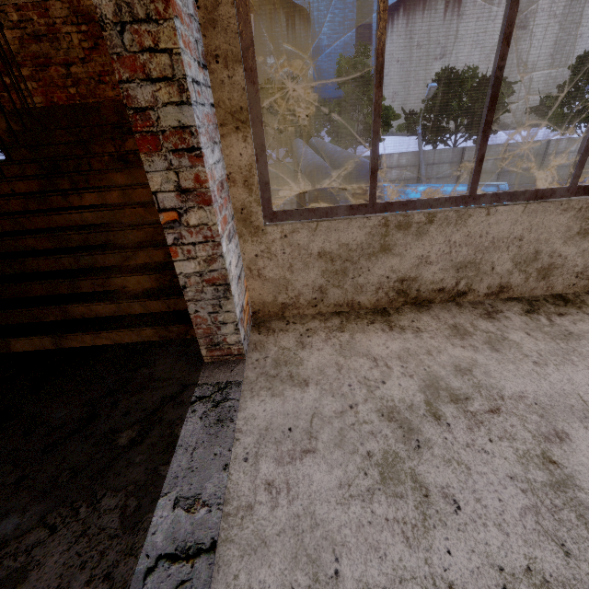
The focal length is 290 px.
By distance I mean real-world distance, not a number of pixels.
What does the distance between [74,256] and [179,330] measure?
125 cm

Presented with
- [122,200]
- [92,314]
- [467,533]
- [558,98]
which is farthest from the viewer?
[558,98]

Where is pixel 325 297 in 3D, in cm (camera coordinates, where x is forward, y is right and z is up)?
(248, 26, -3)

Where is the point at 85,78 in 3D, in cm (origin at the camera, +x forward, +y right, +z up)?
(470, -334, 344)

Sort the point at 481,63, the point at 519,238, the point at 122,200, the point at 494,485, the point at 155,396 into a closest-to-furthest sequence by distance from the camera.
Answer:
the point at 494,485, the point at 155,396, the point at 519,238, the point at 122,200, the point at 481,63

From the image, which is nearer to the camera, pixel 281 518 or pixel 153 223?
pixel 281 518

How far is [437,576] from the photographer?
1058 millimetres

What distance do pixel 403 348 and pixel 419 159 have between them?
71.5 feet

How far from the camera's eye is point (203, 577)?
43.1 inches

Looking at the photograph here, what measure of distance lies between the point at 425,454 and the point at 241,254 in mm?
1715

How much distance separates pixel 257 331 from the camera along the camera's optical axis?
7.84ft

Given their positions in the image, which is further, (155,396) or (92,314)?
(92,314)

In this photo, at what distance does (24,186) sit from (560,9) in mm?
104078

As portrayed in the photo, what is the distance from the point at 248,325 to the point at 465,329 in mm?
1650

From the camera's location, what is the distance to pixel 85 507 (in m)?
1.34

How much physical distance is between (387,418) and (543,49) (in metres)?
102

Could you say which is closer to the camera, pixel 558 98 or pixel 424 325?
pixel 424 325

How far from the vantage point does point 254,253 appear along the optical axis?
7.40ft

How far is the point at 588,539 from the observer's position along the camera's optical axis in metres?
1.11

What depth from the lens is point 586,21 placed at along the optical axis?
6631 cm

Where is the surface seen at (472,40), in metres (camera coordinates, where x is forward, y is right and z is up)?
(67.88, 41.04, 58.65)

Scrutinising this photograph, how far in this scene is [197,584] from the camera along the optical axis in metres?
1.08

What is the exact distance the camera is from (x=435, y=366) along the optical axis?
1.92 metres
